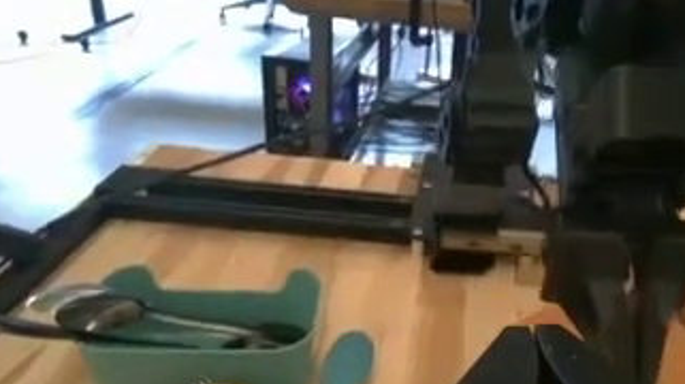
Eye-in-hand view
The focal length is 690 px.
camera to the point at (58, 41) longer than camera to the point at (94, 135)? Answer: yep
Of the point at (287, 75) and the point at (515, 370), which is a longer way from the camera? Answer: The point at (287, 75) is further away.
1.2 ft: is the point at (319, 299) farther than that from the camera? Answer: yep
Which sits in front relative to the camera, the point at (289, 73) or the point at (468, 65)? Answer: It looks like the point at (468, 65) is nearer.
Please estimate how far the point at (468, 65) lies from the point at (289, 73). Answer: 6.6 ft or so.
